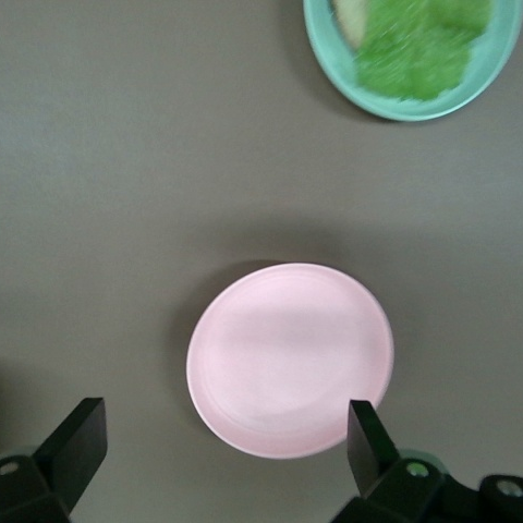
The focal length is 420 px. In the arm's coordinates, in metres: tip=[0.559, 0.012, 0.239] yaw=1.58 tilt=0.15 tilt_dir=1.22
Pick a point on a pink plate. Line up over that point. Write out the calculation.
Pink plate: pixel (291, 343)
Where the gripper would land: (207, 297)
Offset right in the image ~ 0.081 m
Offset up in the image ~ -0.052 m
Image right, in the arm's axes = (cos(yaw), sin(yaw)) = (cos(1.58), sin(1.58)) = (-0.009, 1.000)
Image up, in the arm's axes = (-sin(yaw), cos(yaw)) = (-1.000, -0.009)
Move = offset right * image right + offset up * image up = 0.081 * (-0.009, 1.000) + (-0.052) * (-1.000, -0.009) = (0.051, 0.081) m
Target = tip + move = (0.559, 0.012) + (0.051, 0.081) = (0.610, 0.093) m
Length of the move = sqrt(0.051**2 + 0.081**2) = 0.096 m
Lined up to begin with (within 0.02 m)? 0.096 >= 0.02, so no
